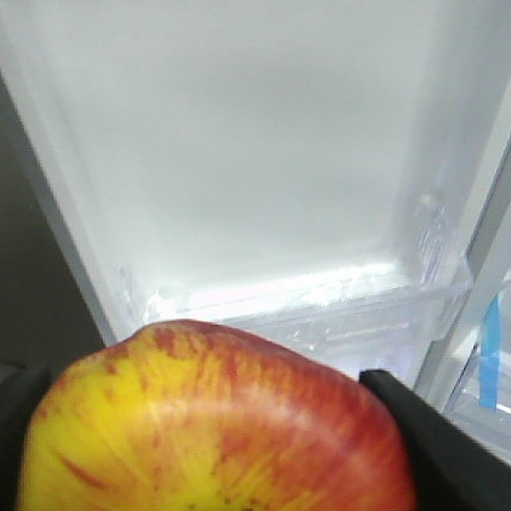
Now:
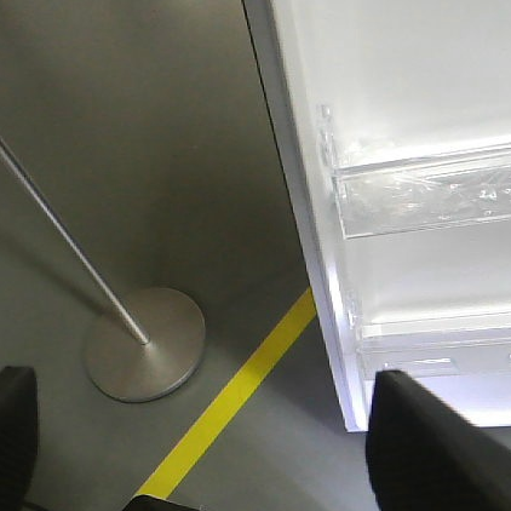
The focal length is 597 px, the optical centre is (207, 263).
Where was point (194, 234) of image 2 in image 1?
[31, 304]
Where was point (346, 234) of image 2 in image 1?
hidden
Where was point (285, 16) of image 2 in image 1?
[71, 215]
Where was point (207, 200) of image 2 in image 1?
[45, 267]
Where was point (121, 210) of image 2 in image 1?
out of view
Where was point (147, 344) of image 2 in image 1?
out of view
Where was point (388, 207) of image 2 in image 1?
hidden
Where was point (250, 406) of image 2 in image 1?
hidden
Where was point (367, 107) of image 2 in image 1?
[164, 264]
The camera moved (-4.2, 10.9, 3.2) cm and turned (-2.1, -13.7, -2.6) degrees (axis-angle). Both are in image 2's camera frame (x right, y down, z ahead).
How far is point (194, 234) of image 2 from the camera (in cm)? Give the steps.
Match in image 1: (31, 304)
Lens distortion: small
Without the rotation = (31, 304) rotated by (2.1, 13.7, 2.6) degrees = (178, 276)
Parallax in y = 276 − 234 = 42 px
Pixels from centre = 276 − 263 = 13 px
Depth = (focal length × move down − pixels from centre × move ahead) ÷ parallax = (597 × 10.9 − 13 × 3.2) ÷ 42 = (6507.3 − 41.6) ÷ 42 = 6465.7 ÷ 42 = 153.9 cm
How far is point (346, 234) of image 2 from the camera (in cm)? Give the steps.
Match in image 1: hidden, so can't triangulate
Depth by eye ≈ 49.5 cm
